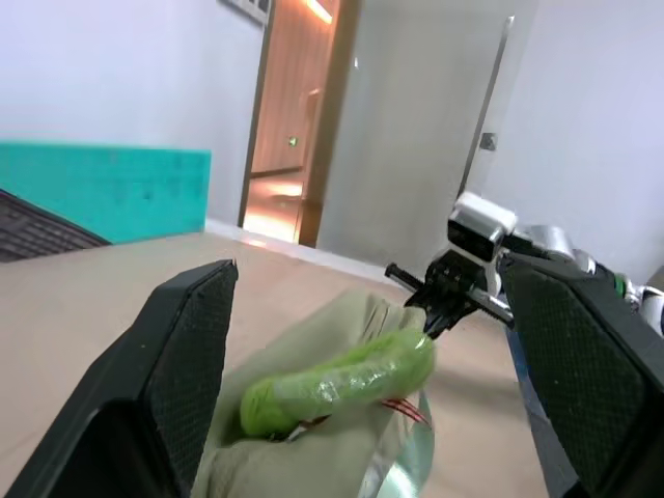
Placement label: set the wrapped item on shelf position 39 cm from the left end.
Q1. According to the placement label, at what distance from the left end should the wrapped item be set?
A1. 39 cm

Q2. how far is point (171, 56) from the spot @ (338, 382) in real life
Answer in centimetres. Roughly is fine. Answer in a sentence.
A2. I'd say 94 cm.

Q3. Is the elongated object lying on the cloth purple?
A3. No, it is green.

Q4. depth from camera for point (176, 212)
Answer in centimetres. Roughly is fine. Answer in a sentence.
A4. Its depth is about 78 cm.

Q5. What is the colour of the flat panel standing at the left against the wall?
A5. Teal.

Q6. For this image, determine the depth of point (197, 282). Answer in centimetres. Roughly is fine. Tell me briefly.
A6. About 8 cm.

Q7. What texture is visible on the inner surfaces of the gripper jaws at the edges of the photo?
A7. The inner surfaces have a fine, mesh-like textured pattern.

